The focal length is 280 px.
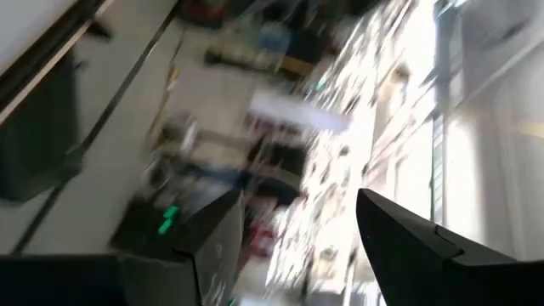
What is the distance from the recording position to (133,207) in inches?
92.78

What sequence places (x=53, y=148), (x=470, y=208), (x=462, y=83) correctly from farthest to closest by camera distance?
(x=462, y=83) > (x=470, y=208) > (x=53, y=148)

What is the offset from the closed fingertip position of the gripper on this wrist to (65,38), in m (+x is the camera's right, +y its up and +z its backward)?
(-0.353, 0.208, -0.336)

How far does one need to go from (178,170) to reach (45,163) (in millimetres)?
1675

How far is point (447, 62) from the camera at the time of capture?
2617 mm

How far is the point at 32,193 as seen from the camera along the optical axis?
89.1 cm

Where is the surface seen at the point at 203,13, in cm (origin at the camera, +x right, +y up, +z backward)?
(-58.6, 115.7, -223.7)

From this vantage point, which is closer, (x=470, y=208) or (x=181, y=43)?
(x=470, y=208)

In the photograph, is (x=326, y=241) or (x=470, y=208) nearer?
(x=470, y=208)

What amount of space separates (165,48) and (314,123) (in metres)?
1.740

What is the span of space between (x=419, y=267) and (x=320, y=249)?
317.0 centimetres

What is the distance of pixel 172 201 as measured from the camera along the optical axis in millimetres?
2440

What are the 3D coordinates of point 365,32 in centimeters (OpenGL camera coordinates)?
(107.7, 146.3, -328.5)

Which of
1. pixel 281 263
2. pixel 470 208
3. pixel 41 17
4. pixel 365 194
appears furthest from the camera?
pixel 281 263

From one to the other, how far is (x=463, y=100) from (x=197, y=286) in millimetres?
2906

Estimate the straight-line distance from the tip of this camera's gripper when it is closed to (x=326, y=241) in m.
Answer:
3.131

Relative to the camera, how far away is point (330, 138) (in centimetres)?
319.8

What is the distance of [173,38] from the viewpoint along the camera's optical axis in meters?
2.352

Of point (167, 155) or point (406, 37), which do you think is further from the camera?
point (406, 37)

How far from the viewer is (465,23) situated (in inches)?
104.10

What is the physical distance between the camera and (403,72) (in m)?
3.056

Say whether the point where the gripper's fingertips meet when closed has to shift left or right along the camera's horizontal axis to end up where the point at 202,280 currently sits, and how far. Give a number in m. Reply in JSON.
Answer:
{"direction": "left", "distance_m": 0.027}

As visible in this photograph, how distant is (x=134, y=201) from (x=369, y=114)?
258.0 centimetres

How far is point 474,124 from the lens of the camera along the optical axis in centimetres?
222.0

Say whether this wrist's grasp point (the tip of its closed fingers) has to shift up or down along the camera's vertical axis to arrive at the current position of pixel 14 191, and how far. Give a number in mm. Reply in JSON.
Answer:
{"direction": "down", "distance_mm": 93}

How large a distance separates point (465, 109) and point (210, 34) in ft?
8.217

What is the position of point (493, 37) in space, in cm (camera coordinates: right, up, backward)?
(195.3, 104.7, -243.9)
